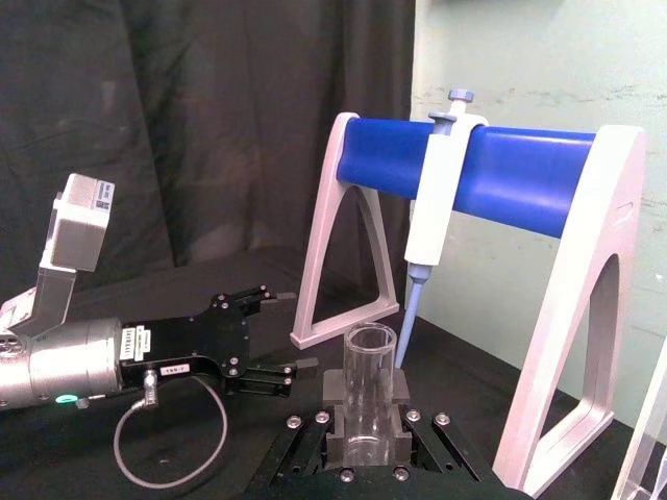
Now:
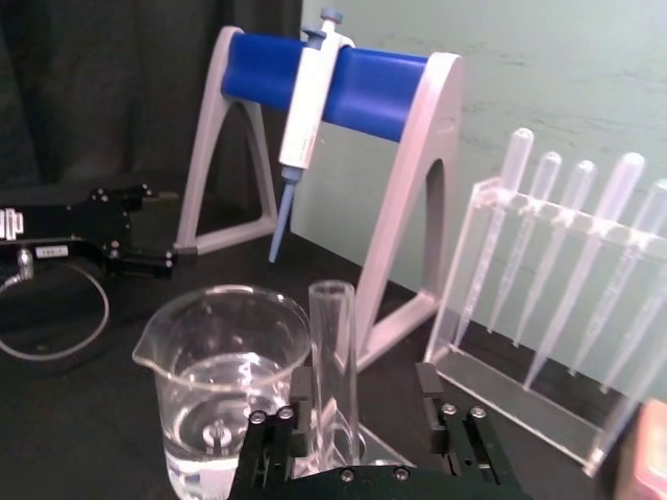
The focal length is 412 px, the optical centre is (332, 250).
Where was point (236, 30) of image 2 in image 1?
[351, 116]
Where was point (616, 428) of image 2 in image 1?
out of view
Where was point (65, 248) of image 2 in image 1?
[186, 366]
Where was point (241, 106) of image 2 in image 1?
[356, 188]
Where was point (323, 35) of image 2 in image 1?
[453, 119]
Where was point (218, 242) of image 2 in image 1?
[335, 329]
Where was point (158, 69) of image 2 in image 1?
[275, 152]
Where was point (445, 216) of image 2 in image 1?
[620, 317]
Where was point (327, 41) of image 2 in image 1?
[458, 124]
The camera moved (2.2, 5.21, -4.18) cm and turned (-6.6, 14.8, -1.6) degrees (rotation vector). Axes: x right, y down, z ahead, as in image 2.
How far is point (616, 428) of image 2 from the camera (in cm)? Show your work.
Match in image 1: out of view, so can't triangulate
Estimated depth ≈ 30.3 cm
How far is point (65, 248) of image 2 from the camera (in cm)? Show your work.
Match in image 1: (186, 366)
Lens distortion: small
With the camera's turn undone = (186, 366) rotated by (6.6, -14.8, 1.6) degrees = (54, 322)
Disparity in y = 322 - 248 = 74 px
Pixels from centre = 322 - 250 = 72 px
Depth = (focal length * move down - pixels from centre * move ahead) / disparity = (412 * 5.21 - 72 * (-4.18)) / 74 = (2146.52 - (-300.96)) / 74 = 2447.48 / 74 = 33.1 cm
